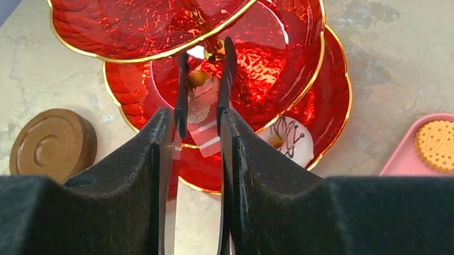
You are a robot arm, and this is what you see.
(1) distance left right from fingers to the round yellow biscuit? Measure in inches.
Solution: 9 inches to the right
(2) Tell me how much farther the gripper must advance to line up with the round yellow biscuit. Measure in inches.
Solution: around 3 inches
